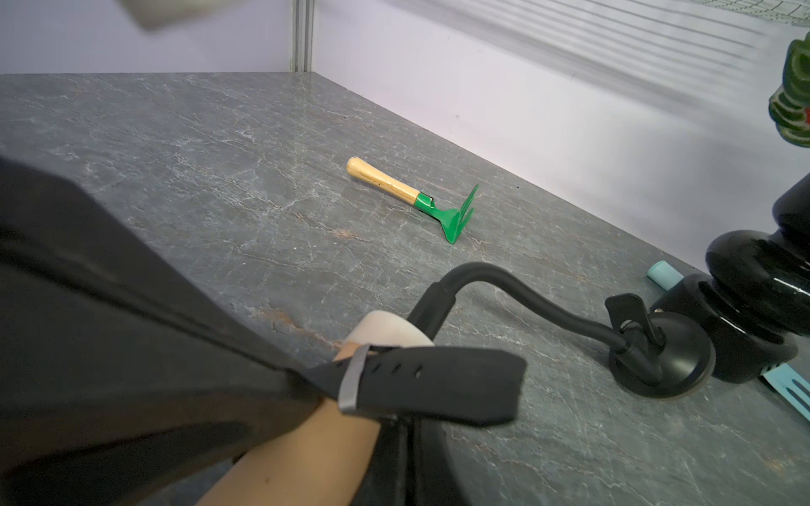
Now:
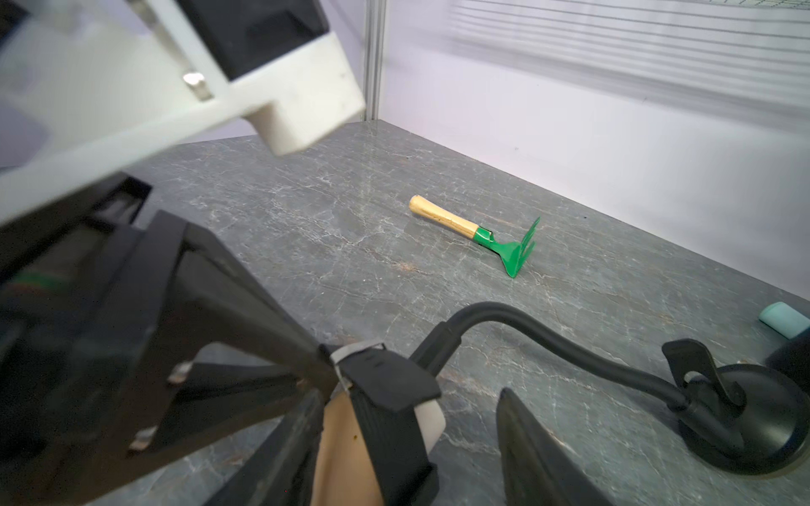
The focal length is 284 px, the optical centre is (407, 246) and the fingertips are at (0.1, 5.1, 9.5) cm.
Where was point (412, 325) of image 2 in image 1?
[349, 295]
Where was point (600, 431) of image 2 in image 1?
[526, 381]
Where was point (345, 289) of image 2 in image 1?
[272, 258]
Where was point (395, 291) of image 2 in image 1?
[331, 259]
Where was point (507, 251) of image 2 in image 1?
[447, 217]
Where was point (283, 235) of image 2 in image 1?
[192, 197]
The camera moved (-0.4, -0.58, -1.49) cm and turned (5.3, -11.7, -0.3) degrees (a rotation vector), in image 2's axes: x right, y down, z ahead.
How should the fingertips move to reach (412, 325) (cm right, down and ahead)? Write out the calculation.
In image 1: (349, 295)
Lens distortion: small
Without the rotation = (349, 295) rotated by (-5.3, 11.7, 0.3) degrees = (407, 321)
Disparity in x = 407 - 412 = -5 px, too small to triangulate
Depth by eye ≈ 23.7 cm
Right of the camera ≈ 0.4 cm
Down from the camera ≈ 6.2 cm
From the fingertips = (right, down, depth) - fingertips = (0.4, 6.2, 23.7) - (0.1, 5.1, 9.5) = (0.3, 1.1, 14.2) cm
Between the fingers? no
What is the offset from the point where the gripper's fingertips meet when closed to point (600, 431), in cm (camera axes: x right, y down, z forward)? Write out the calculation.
In image 1: (526, 381)
Lens distortion: small
Without the rotation = (526, 381) rotated by (-5.3, 11.7, 0.3) degrees = (610, 435)
Disparity in x = 610 - 600 = 10 px
Pixels from centre = 610 - 407 = 203 px
Depth = (focal length * move right - pixels from centre * move ahead) / disparity = (284 * (-0.4) - 203 * (-1.49)) / 10 = (-113.6 - (-302.47)) / 10 = 188.87 / 10 = 18.9 cm
Right of the camera ≈ 12.9 cm
Down from the camera ≈ 11.6 cm
From the fingertips = (right, down, depth) - fingertips = (12.9, 11.6, 18.9) - (0.1, 5.1, 9.5) = (12.8, 6.5, 9.4) cm
Between the fingers? no
